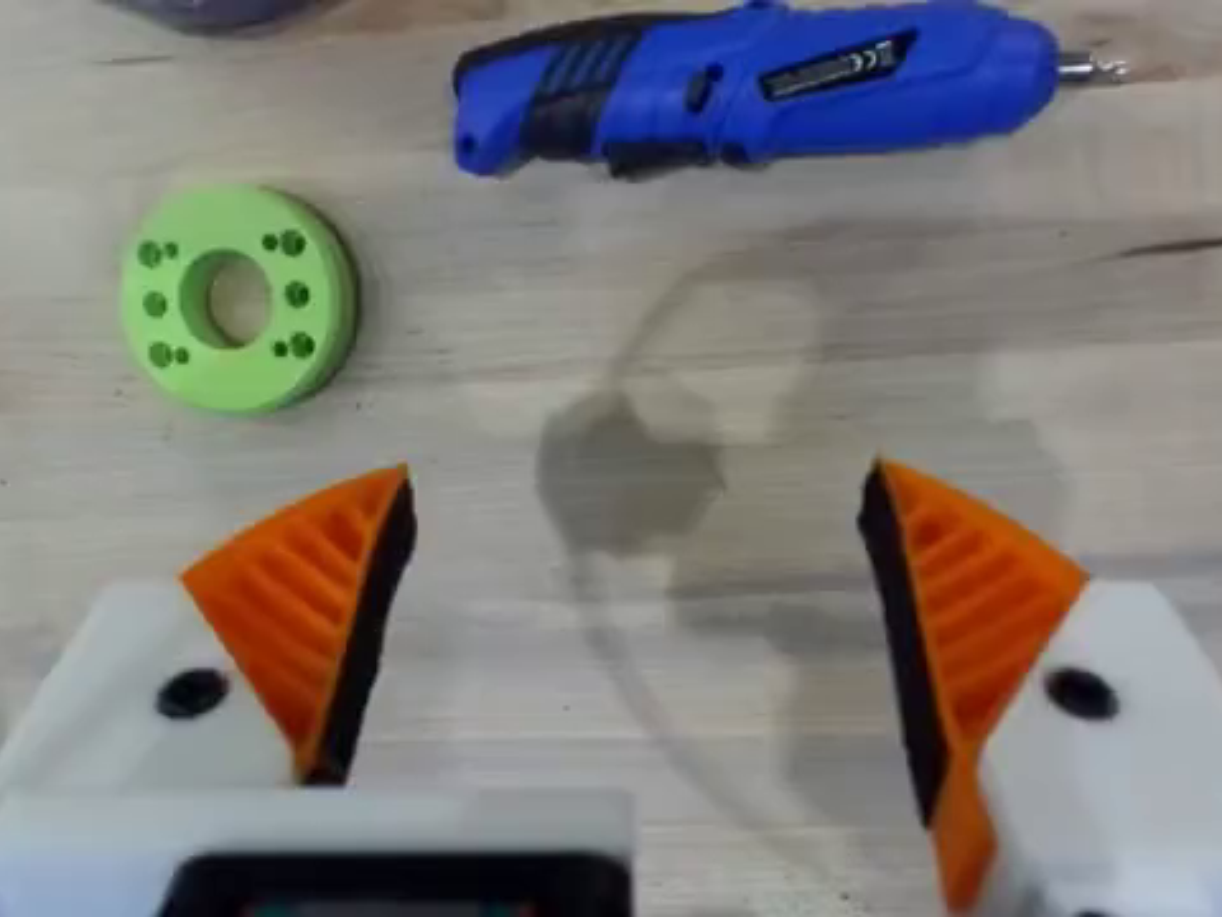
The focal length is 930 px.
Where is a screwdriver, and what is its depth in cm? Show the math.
Pixel: (754, 90)
Edges: (454, 113), (1059, 52)
Size in pixels = sqrt((1059 - 454)^2 + (113 - 52)^2) = 608 px
Physical size: about 20.1 cm
Distance = focal length * physical size / size in pixels = 930 * 20.1 / 608 = 30.7 cm
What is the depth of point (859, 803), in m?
0.37
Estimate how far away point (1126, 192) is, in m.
0.34
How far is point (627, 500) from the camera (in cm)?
36.7
